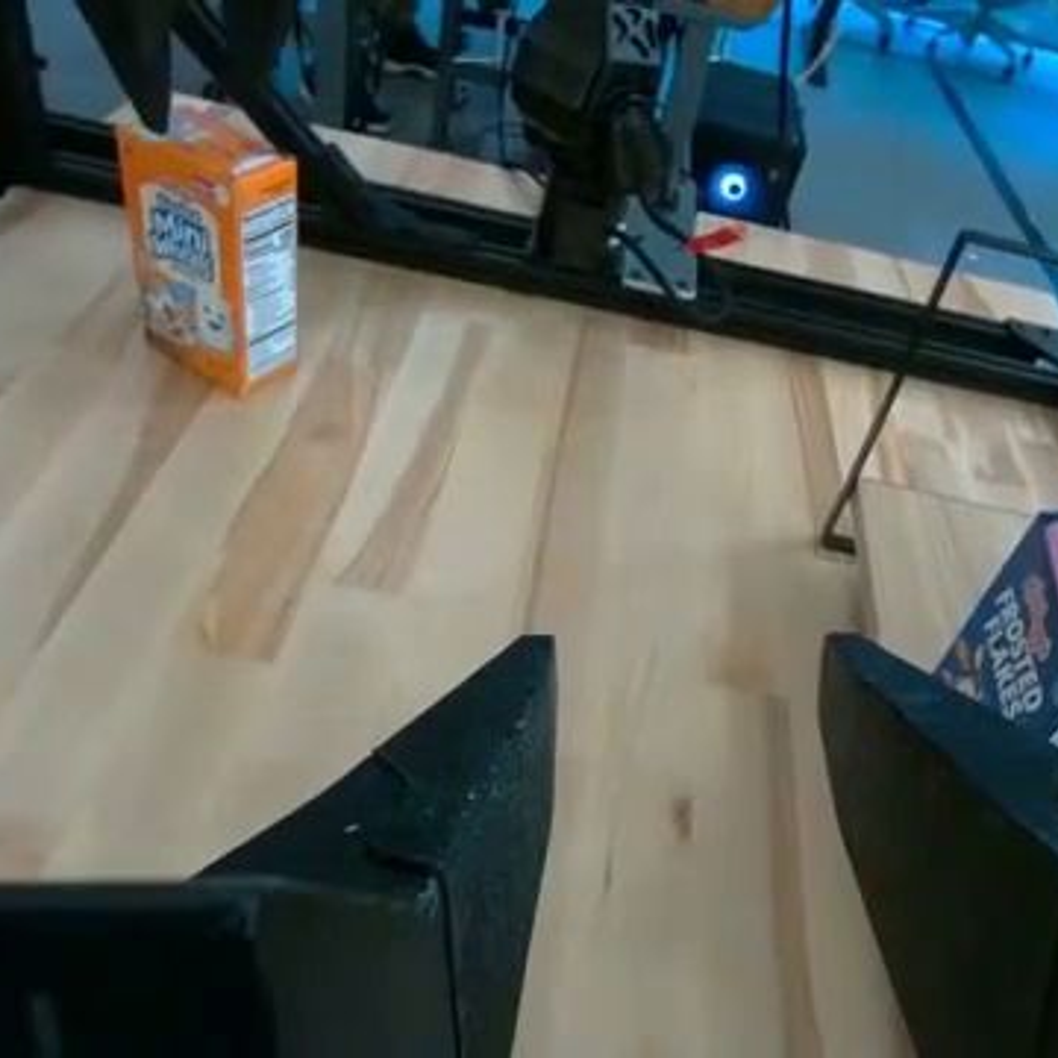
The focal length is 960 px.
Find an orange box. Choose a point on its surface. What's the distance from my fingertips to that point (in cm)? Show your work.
Where the fingertips would meet: pixel (715, 687), depth ≈ 10.9 cm
Orange box: pixel (210, 186), depth ≈ 43.8 cm
Ahead = object depth − fingertip depth = 43.8 − 10.9 = 32.9 cm
Right of the fingertips ≈ -20.0 cm
Down from the fingertips ≈ -17.4 cm
Distance = √(ahead² + right² + down²) = √(32.9² + (-20.0)² + (-17.4)²) = 42.3 cm
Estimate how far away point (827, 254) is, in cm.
76.3
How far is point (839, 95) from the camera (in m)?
3.722
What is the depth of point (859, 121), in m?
3.524
